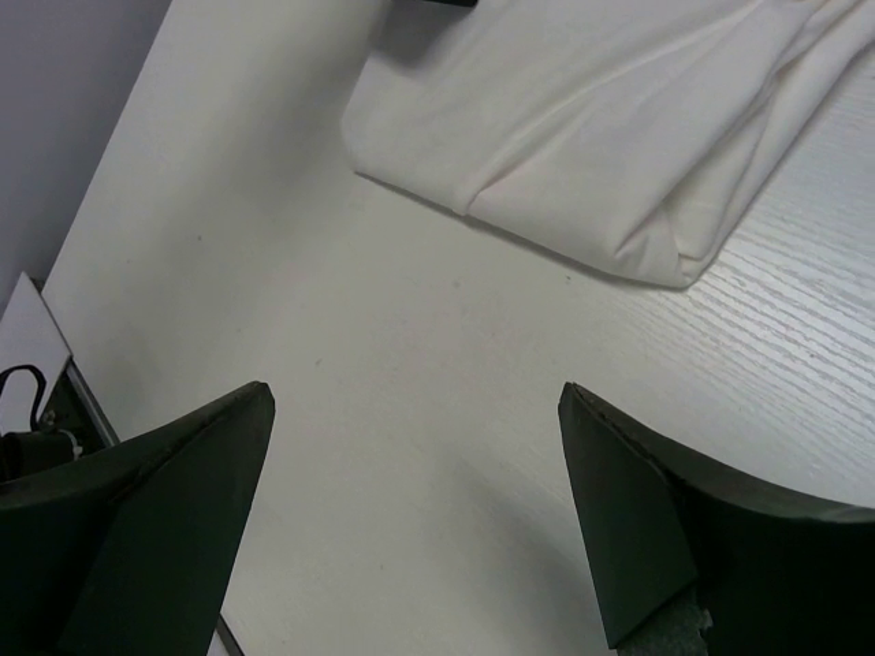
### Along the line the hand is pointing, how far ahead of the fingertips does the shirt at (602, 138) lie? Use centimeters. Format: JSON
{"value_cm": 15.7}

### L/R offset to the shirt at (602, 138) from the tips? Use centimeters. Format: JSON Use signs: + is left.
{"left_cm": -8.5}

